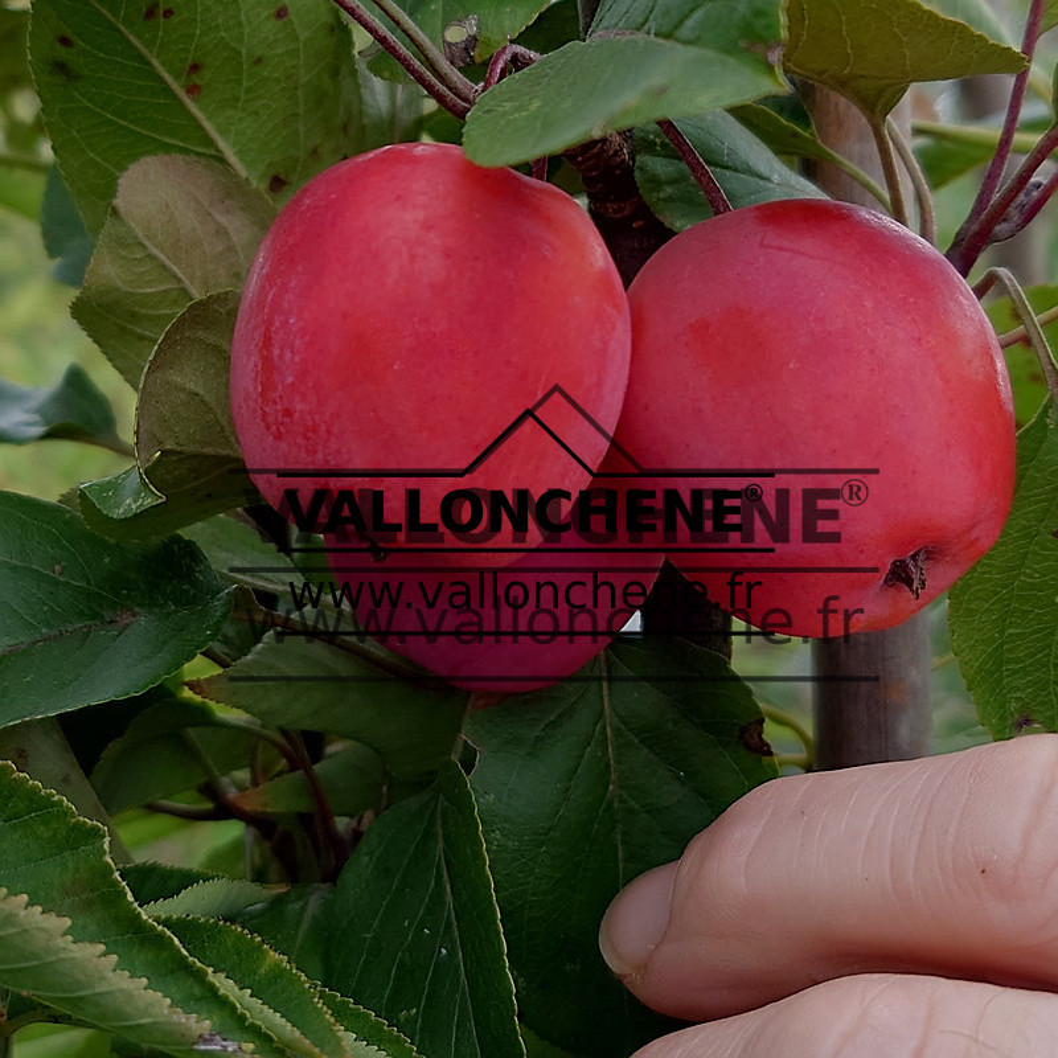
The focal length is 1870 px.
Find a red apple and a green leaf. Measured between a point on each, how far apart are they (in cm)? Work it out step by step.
Red apple: pixel (819, 414), depth ≈ 15.3 cm
Green leaf: pixel (606, 95), depth ≈ 13.6 cm
Gap across the image ≈ 2.9 cm
Depth gap = 15.3 - 13.6 = 1.7 cm
Straight-line distance = sqrt(gap across the image^2 + depth gap^2) = sqrt(2.9^2 + 1.7^2) = 3.4 cm
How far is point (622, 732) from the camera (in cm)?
19.3
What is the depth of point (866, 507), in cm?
15.7
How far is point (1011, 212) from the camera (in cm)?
18.6
